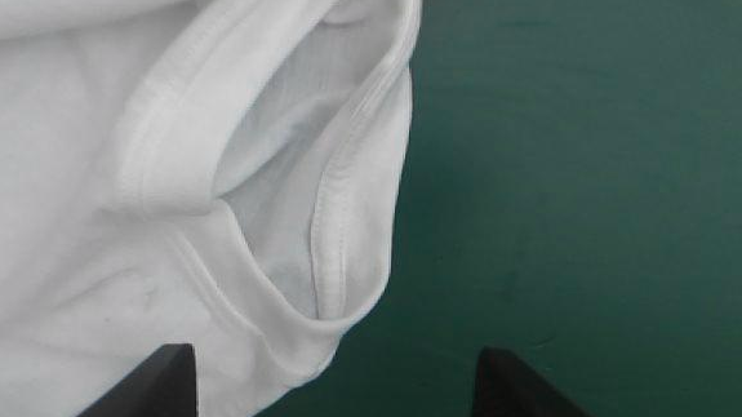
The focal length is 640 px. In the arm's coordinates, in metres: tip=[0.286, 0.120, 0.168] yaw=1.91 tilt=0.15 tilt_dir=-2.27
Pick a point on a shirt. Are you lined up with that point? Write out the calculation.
Shirt: at (302, 191)
Spot straight below the gripper: (351, 265)
Offset right in the picture ≈ -0.016 m
Offset up in the picture ≈ 0.023 m
Picture right, in the arm's axes = (cos(yaw), sin(yaw)) = (cos(1.91), sin(1.91)) = (-0.333, 0.943)
Picture up, in the arm's axes = (-sin(yaw), cos(yaw)) = (-0.943, -0.333)
Move = offset right × picture right + offset up × picture up = -0.016 × (-0.333, 0.943) + 0.023 × (-0.943, -0.333) = (-0.016, -0.023) m
New position = tip + move = (0.286, 0.120) + (-0.016, -0.023) = (0.270, 0.097) m
Length of the move = √((-0.016)² + (-0.023)²) = 0.028 m
Lined up (within 0.02 m)? 0.028 ≥ 0.02, so no
